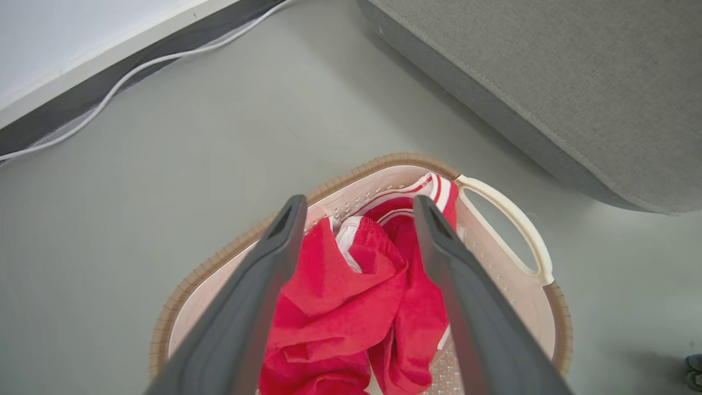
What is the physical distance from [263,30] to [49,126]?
33.3 centimetres

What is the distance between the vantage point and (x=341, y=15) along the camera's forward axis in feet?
1.609

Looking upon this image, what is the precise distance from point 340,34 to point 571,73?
35.2cm

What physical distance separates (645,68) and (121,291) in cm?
56.4

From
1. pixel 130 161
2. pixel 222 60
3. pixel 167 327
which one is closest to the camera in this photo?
pixel 167 327

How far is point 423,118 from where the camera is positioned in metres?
0.433

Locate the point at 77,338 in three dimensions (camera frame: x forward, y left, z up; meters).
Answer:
(0.267, 0.289, -0.158)

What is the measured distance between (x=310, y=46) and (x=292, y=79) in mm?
74

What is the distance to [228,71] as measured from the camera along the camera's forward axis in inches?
16.39

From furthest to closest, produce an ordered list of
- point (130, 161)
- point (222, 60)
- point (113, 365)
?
1. point (222, 60)
2. point (130, 161)
3. point (113, 365)

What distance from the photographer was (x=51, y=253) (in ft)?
0.954

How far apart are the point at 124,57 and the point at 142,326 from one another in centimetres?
38.3

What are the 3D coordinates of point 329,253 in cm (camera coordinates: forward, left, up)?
(20.7, 1.6, -4.9)

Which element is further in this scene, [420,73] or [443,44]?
[420,73]

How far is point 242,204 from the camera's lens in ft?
1.153

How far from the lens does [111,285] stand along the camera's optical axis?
0.958 ft

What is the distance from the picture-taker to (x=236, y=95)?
0.404 m

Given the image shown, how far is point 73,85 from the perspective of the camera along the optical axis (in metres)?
0.366

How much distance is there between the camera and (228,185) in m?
0.356

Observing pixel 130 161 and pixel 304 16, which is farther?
pixel 304 16

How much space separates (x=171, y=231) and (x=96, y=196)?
0.350ft

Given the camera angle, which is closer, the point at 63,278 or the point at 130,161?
the point at 63,278

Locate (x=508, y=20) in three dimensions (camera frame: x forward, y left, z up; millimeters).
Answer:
(287, -171, 183)
